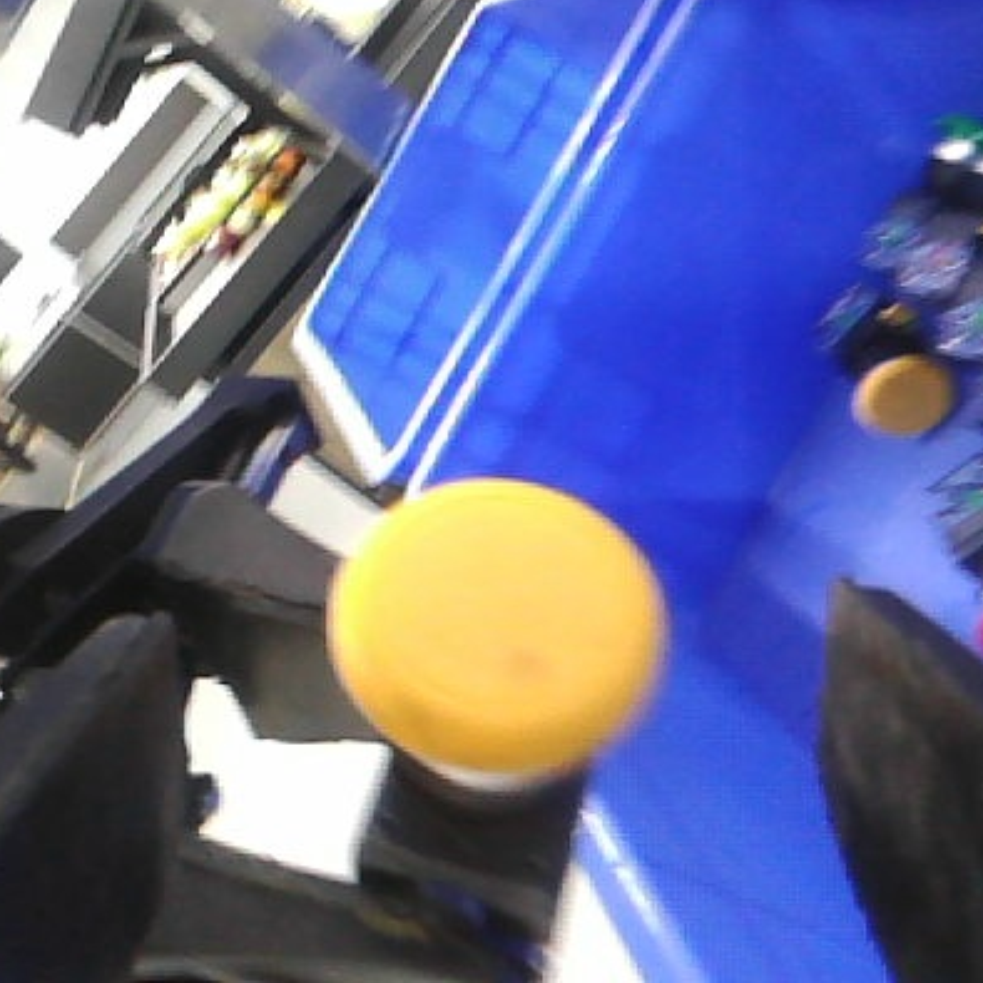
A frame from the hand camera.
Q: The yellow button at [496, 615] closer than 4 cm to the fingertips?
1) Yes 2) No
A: 1
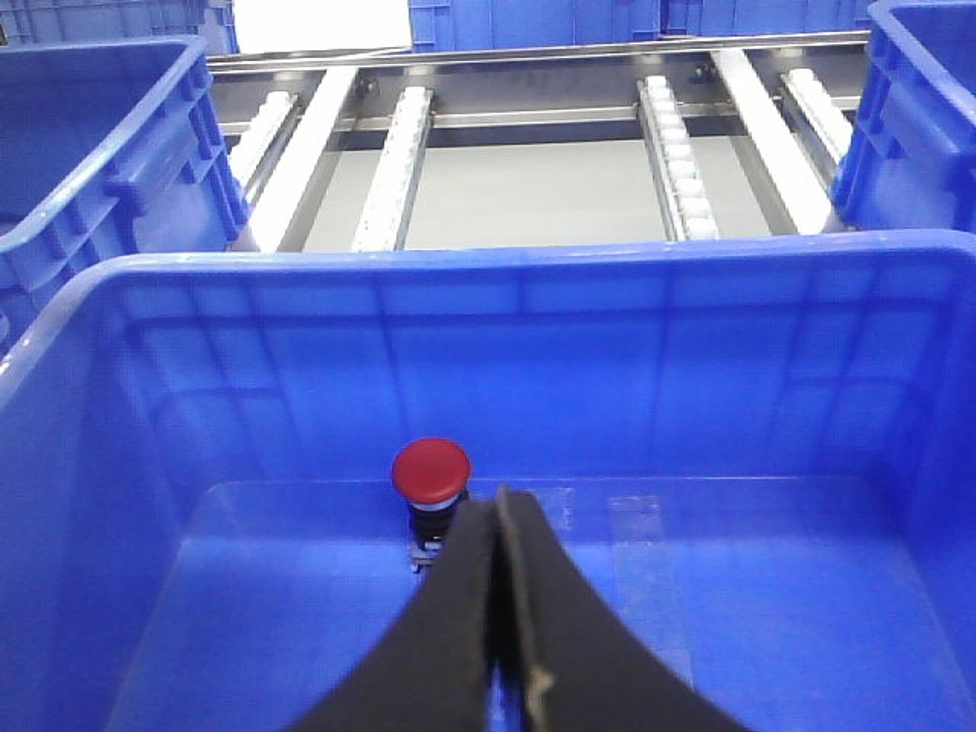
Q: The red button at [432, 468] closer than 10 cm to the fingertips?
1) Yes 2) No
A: 2
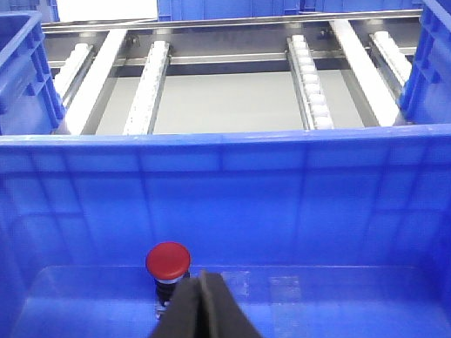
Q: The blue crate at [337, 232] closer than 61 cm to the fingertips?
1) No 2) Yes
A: 2
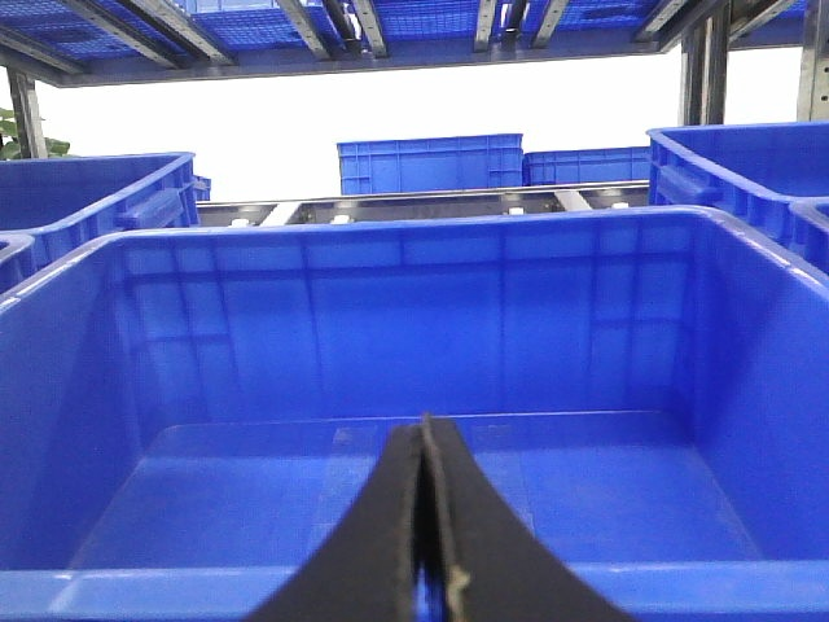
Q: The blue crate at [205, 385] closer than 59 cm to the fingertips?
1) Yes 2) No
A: 1
